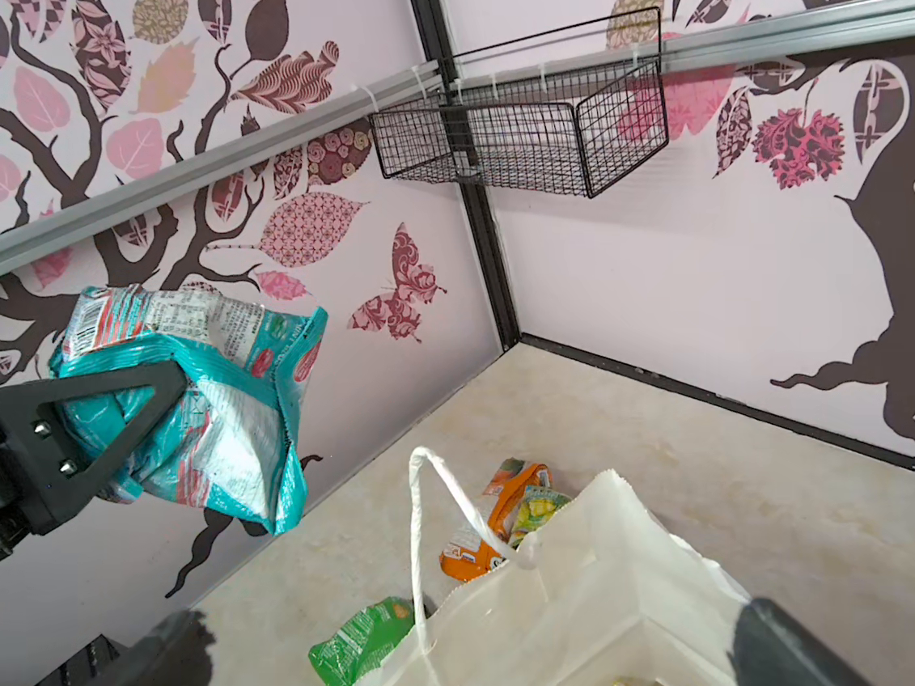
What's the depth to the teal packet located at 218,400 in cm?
29.3
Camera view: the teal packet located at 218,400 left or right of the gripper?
left
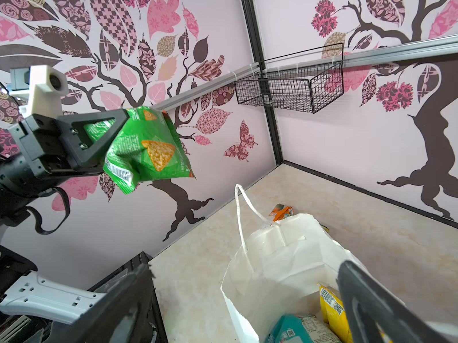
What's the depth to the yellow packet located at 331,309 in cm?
35.4
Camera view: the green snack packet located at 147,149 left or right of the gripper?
left
